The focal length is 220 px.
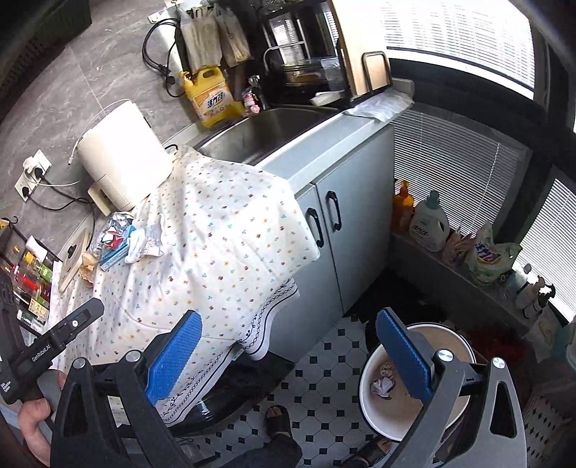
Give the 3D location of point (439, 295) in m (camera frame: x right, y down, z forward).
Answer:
(0.707, 0.227, 0.842)

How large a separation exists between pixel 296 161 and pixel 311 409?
104.9cm

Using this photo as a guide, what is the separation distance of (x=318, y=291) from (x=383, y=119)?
0.514m

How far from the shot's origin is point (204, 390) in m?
0.461

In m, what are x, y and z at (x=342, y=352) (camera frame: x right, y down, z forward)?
(0.269, 0.523, 0.985)

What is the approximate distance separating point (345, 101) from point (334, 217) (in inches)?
11.60

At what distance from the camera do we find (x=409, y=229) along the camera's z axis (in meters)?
0.794

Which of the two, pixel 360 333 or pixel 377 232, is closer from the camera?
pixel 377 232

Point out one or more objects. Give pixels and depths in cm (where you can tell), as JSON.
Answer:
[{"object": "floor", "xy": [324, 388], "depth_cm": 89.8}, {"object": "dark sandal", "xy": [279, 419], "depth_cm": 80.8}, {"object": "grey cabinet", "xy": [345, 230]}, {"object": "waste bin", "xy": [464, 345], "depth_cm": 29.1}, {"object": "low ledge", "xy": [449, 273], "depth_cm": 69.8}, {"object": "steel sink", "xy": [266, 133], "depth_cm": 67.2}]

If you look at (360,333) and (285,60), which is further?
(360,333)

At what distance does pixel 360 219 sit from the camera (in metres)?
0.611

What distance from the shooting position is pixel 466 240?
594 mm

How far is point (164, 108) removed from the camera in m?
0.574

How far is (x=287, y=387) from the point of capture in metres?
0.947

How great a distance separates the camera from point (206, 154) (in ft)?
2.045

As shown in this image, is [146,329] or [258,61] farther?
[258,61]

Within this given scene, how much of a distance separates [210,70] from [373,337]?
52.39 inches

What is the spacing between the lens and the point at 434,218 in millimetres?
659
